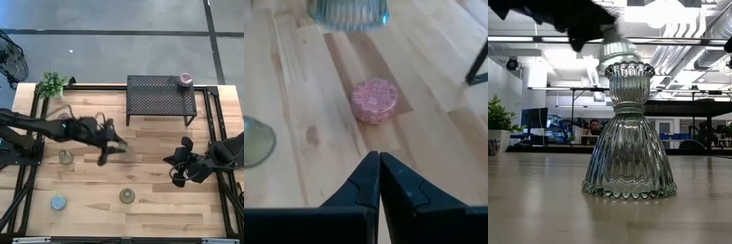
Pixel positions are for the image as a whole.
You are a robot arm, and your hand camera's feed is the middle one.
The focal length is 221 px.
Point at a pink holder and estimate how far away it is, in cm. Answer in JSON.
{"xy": [374, 101], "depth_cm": 29.3}
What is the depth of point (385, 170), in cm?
8.6
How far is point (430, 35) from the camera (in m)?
0.429
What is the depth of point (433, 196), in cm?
6.3
